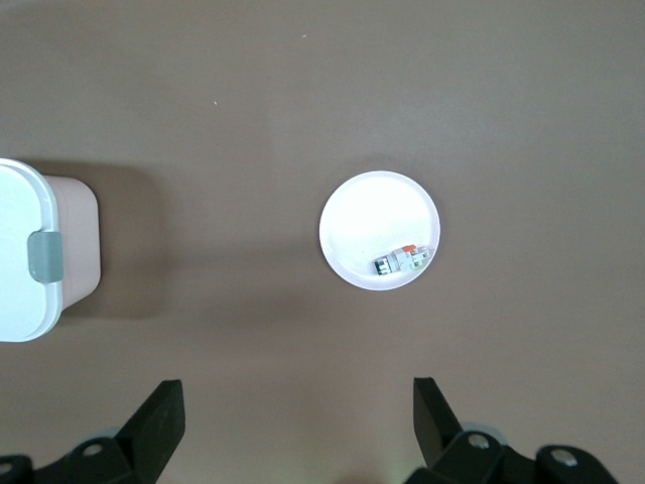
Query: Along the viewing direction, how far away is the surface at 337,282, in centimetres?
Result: 63.3 cm
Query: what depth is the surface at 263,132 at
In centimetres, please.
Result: 60.3 cm
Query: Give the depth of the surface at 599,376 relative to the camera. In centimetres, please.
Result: 63.7 cm
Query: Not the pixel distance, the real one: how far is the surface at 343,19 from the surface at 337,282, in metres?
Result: 0.399 m
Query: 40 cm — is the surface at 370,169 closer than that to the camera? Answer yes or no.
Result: no
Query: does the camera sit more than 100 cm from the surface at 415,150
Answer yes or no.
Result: no
